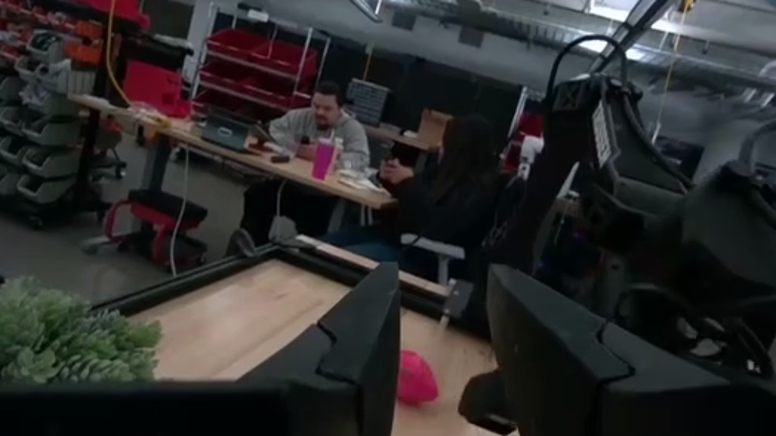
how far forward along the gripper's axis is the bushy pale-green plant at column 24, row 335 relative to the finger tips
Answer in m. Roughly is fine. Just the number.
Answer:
0.10
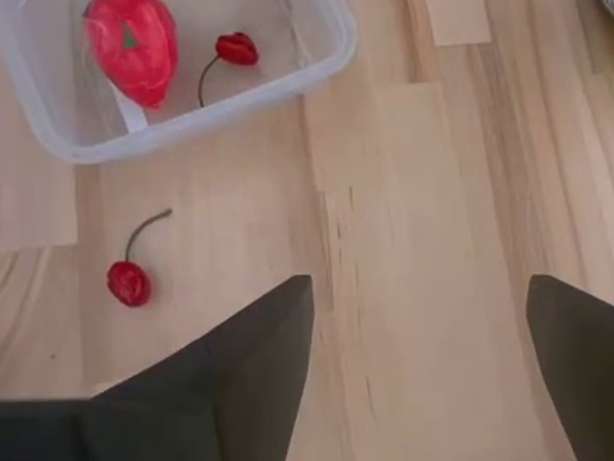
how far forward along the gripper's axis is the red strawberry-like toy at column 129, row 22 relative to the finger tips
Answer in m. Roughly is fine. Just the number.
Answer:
0.18
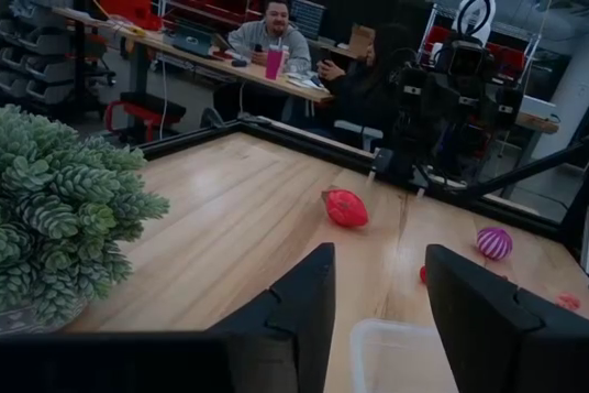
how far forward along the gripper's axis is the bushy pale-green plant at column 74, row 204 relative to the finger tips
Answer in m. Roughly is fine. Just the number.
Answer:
0.10
